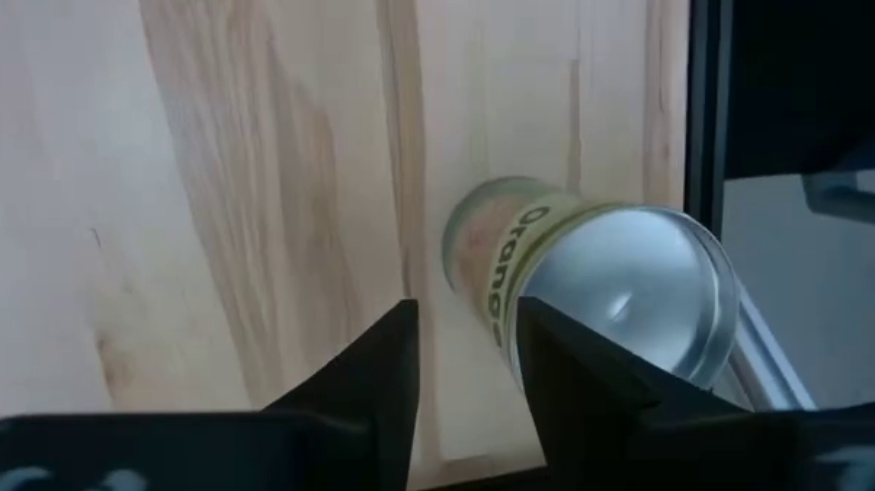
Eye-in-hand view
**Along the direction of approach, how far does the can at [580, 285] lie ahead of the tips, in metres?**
Depth-wise, along the approach, the can at [580, 285] lies in front of the fingers by 0.012 m.

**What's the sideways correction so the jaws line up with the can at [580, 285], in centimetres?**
Relative to the jaws, the side-to-side position of the can at [580, 285] is 3.0 cm to the right.

